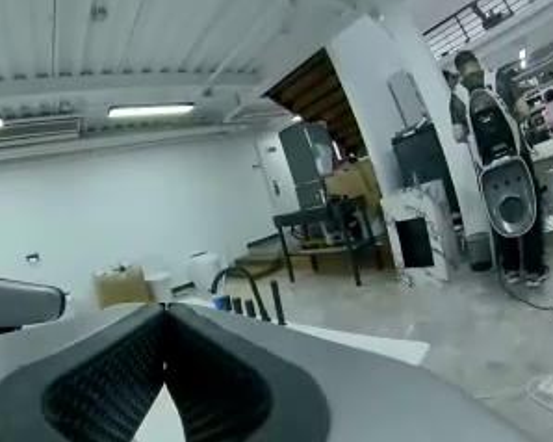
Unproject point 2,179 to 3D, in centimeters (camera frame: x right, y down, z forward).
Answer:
(-370.2, -43.0, 261.3)

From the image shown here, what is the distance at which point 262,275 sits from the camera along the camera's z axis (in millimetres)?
4161

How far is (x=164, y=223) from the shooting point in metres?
4.23

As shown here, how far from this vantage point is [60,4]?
48.46 inches

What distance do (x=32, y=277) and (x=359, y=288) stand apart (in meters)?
4.03

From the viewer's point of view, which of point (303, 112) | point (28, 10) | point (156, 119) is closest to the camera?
point (28, 10)

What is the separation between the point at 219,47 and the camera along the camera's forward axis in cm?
281.9

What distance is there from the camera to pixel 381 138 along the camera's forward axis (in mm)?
3455

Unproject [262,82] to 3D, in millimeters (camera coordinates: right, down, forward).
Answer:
(-107, -1950, 3782)

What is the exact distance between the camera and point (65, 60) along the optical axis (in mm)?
1843

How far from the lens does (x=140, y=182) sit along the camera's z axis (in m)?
4.01

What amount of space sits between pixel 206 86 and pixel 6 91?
231.8 cm

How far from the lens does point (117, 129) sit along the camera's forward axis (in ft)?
12.55

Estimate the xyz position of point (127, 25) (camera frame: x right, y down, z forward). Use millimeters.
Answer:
(-1191, -1711, 1813)

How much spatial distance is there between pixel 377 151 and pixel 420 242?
1252 millimetres

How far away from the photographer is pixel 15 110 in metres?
2.17

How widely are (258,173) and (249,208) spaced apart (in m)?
0.76

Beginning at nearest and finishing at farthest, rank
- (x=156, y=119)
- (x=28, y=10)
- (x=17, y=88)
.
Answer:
1. (x=28, y=10)
2. (x=17, y=88)
3. (x=156, y=119)

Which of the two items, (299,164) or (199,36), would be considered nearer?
(199,36)

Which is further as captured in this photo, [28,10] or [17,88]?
[17,88]

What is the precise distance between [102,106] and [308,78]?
122.50 inches

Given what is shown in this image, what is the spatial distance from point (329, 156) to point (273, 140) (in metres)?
1.66

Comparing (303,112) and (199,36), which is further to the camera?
(303,112)
